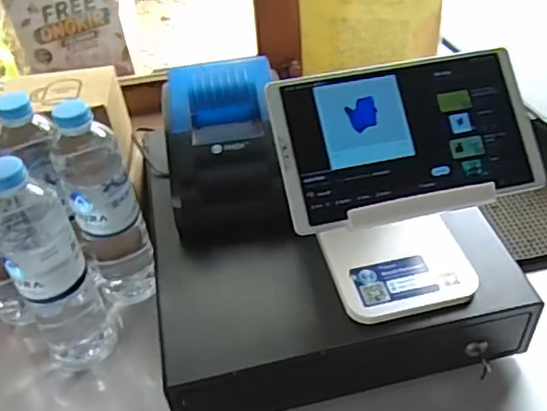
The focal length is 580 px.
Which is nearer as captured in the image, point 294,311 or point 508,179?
point 508,179

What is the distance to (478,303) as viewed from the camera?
506 mm

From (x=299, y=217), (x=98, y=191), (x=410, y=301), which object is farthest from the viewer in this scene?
(x=98, y=191)

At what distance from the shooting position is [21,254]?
497 millimetres

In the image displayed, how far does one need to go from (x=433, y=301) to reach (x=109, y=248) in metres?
0.346

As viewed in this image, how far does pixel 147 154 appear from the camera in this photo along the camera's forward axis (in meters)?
0.704

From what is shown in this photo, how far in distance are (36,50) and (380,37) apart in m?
0.522

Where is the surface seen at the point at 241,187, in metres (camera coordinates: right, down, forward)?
(-0.031, -0.017, 0.569)

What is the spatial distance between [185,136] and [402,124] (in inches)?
8.91

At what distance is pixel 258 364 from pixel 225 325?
53 millimetres

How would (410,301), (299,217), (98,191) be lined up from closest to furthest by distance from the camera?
(299,217) → (410,301) → (98,191)

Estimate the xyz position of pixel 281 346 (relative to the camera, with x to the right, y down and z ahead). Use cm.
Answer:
(0.7, 11.9, 49.4)

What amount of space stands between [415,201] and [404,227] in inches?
4.27

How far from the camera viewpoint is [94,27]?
846mm

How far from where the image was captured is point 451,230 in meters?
0.550

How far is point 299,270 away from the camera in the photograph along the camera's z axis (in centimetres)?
55.3

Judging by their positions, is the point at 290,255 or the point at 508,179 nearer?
the point at 508,179

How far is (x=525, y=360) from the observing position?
56.5 cm

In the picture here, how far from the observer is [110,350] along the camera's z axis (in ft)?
1.989

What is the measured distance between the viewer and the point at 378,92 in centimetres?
46.8

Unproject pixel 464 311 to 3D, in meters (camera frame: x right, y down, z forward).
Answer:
(0.167, 0.092, 0.505)

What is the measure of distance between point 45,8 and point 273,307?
0.567 m

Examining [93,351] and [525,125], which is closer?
[525,125]
